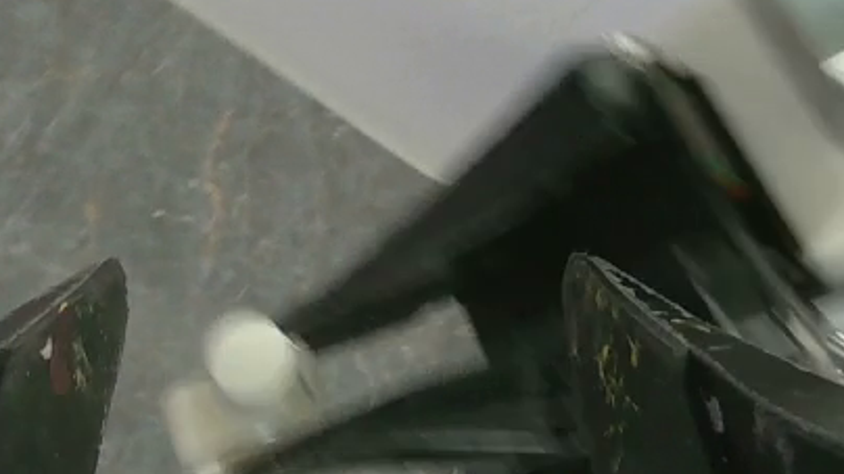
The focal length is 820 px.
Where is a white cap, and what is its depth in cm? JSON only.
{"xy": [251, 358], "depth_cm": 15.1}
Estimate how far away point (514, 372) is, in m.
0.17
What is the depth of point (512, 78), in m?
0.83
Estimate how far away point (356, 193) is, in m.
0.82
